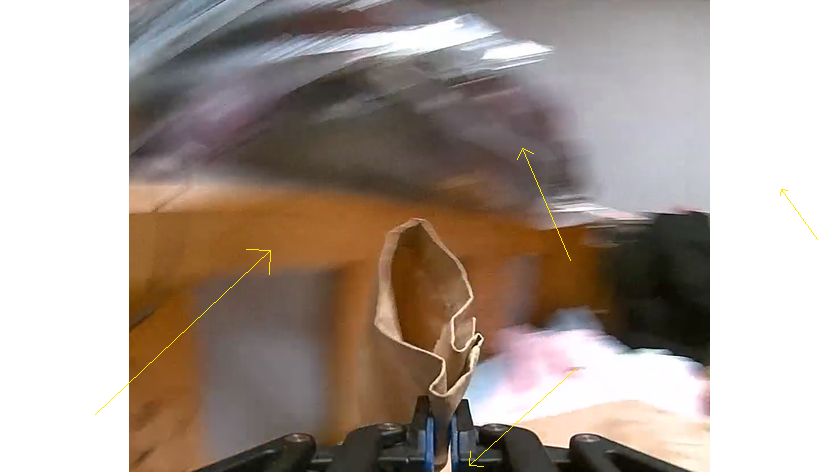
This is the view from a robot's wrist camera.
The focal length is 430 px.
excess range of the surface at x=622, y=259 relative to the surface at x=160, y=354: 77.0 centimetres.
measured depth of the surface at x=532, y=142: 47.7 centimetres.
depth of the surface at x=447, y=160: 43.5 centimetres.
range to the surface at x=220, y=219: 27.0 centimetres.
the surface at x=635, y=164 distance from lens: 218.7 centimetres.
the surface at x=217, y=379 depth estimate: 29.7 centimetres.
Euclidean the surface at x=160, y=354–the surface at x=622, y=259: 103.8 centimetres.
